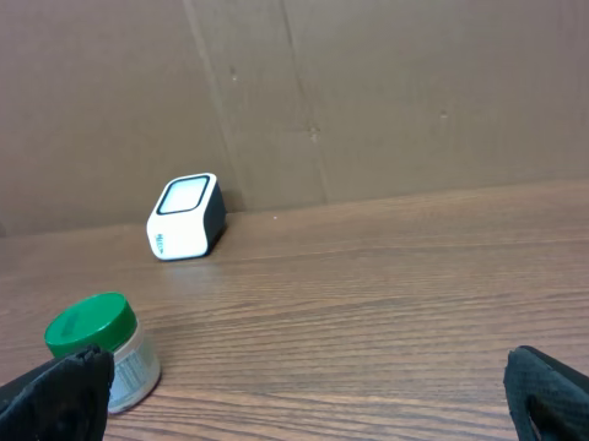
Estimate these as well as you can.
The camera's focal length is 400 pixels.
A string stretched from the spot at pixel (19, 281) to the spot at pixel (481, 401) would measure 69.6 centimetres.
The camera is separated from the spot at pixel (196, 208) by 57.6 centimetres.
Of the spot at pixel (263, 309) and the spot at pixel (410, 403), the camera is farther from the spot at pixel (263, 309).
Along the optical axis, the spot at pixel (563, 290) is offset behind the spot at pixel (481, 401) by 7.4 centimetres.
